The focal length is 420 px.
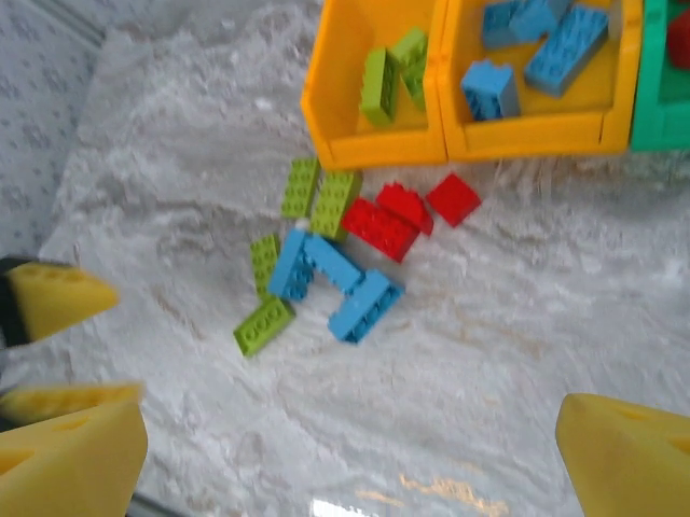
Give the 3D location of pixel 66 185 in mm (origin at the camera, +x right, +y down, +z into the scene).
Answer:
(-468, -123, 696)

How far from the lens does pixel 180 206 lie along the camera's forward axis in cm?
53.2

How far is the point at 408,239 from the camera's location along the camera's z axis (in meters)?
0.350

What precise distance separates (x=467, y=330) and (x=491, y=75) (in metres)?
0.185

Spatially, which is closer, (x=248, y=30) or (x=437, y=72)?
(x=437, y=72)

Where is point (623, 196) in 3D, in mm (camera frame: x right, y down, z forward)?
(194, -44, 292)

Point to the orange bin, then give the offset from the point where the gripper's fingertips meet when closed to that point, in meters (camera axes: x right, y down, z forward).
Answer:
(377, 148), offset (0.025, -0.130, 0.263)

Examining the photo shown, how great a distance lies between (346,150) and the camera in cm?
37.1

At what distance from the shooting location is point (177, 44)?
0.641 m

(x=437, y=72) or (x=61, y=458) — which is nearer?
(x=61, y=458)

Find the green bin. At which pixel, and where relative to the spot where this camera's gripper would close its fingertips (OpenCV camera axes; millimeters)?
(659, 130), offset (192, -115, 164)

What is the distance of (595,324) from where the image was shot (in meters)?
0.281

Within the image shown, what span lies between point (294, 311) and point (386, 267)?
0.330ft

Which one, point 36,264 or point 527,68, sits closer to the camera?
point 36,264

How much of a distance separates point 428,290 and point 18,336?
0.295 meters

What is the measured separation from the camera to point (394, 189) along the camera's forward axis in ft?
1.148

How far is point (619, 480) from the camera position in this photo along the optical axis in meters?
0.074

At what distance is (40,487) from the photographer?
0.210ft

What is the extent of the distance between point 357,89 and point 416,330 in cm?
24.3
